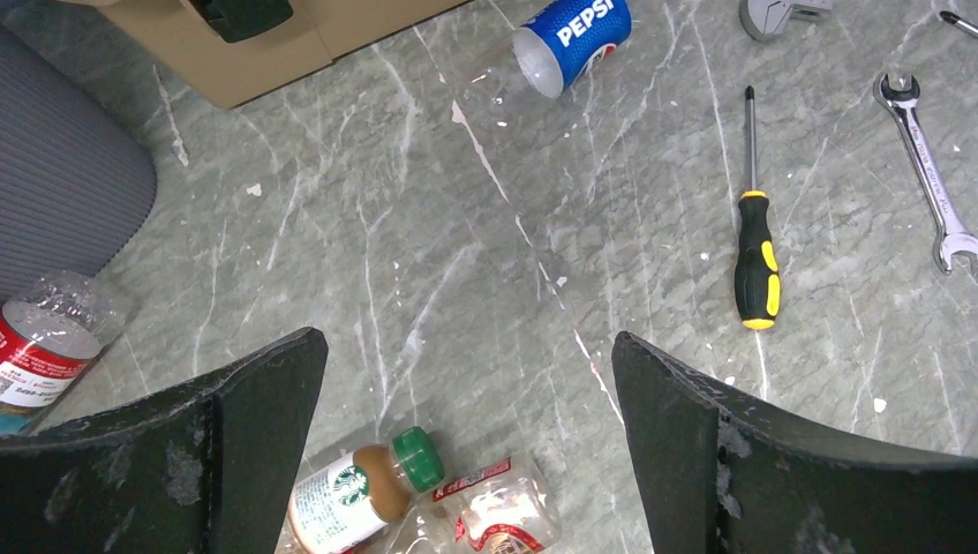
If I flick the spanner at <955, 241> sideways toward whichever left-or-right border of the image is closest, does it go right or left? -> right
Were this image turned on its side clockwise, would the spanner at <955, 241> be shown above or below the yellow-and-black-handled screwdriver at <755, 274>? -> below
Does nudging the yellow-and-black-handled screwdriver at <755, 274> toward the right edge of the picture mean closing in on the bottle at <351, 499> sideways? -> no
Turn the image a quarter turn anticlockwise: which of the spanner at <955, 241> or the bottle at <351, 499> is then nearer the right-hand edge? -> the bottle
